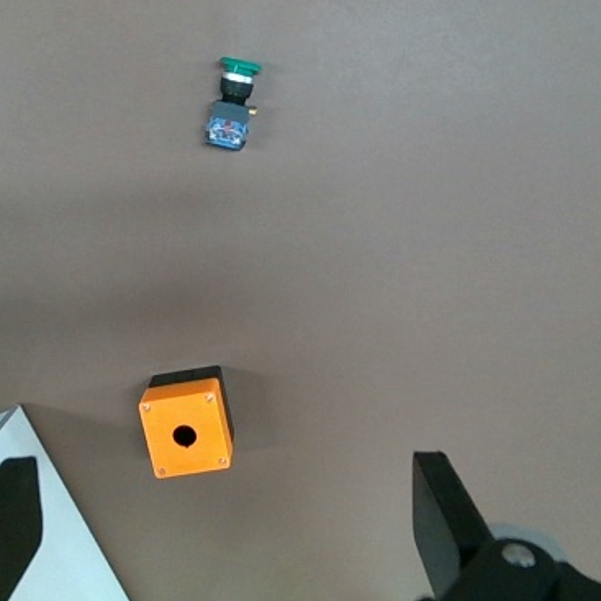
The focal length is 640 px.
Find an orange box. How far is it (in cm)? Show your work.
Pixel: (187, 424)
Opposite edges: (177, 372), (195, 471)
Span in the image = sqrt((195 - 177)**2 + (471 - 372)**2) = 101 px
Actual span ~ 9.6 cm
Depth = focal length * actual span / span in the image = 640 * 9.6 / 101 = 60.8 cm
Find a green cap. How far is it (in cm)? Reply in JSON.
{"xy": [234, 64], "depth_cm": 55.5}
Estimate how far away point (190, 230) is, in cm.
61.1
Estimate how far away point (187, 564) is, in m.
0.685
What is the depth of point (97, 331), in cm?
63.3
